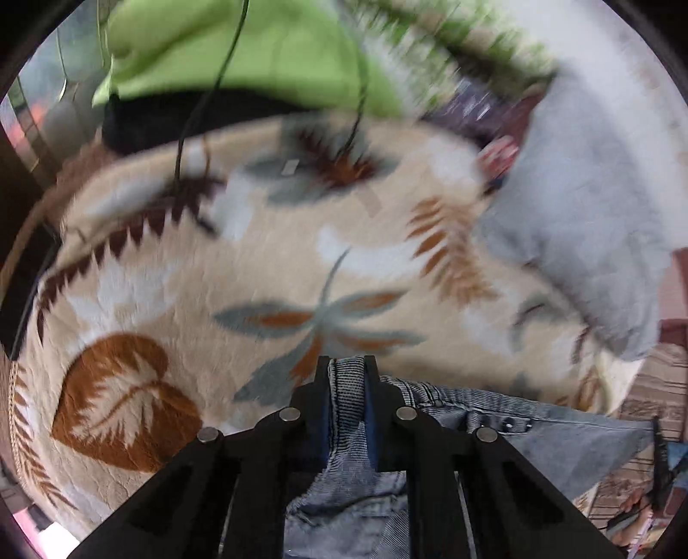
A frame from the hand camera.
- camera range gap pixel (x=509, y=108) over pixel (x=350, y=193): 2.6 in
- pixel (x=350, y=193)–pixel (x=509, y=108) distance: 16.3 in
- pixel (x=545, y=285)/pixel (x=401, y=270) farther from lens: Pixel (x=545, y=285)
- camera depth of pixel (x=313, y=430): 2.9 in
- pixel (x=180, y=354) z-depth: 6.8 in
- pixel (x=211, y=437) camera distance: 2.5 in
